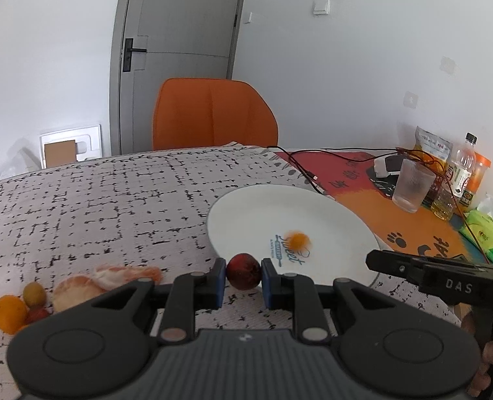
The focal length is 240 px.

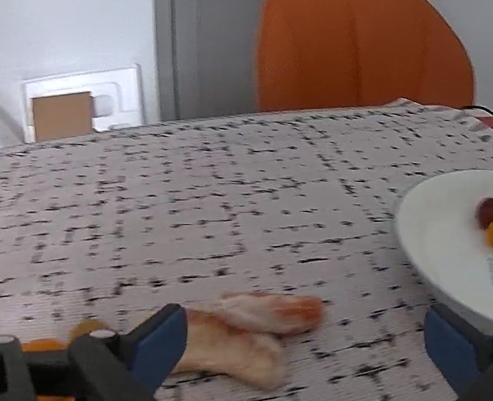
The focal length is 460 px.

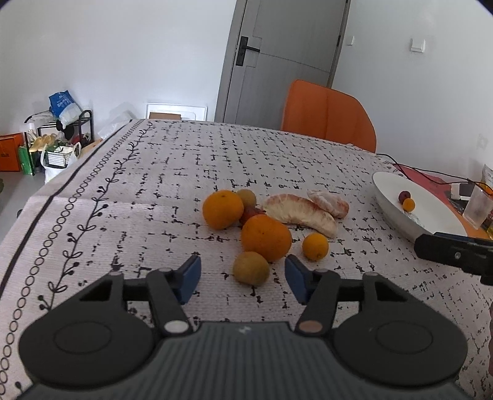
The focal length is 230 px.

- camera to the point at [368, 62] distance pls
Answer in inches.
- 45.4in
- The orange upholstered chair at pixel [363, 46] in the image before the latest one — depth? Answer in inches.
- 33.3in
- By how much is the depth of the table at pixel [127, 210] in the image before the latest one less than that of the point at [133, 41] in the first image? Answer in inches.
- 31.5in
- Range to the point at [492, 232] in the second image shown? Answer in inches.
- 12.2in
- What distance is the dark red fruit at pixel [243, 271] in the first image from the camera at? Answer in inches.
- 5.2in
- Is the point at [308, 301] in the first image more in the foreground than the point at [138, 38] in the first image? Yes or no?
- yes
